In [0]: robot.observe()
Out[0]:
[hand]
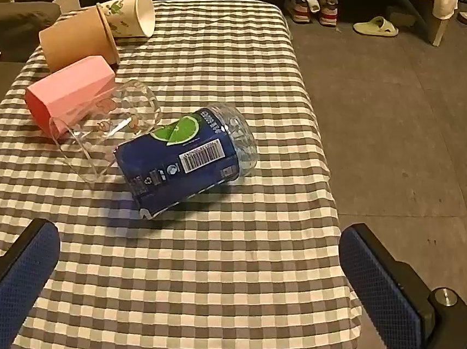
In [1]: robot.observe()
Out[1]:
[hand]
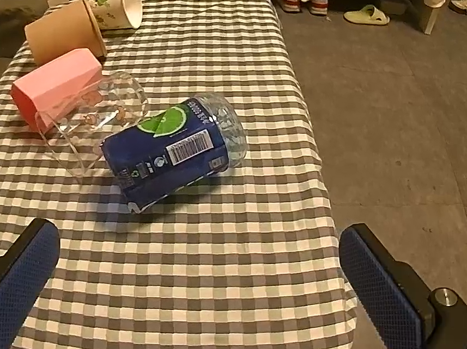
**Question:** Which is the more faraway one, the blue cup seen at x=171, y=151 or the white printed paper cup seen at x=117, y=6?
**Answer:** the white printed paper cup

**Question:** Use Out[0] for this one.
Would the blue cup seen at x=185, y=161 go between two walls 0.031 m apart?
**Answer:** no

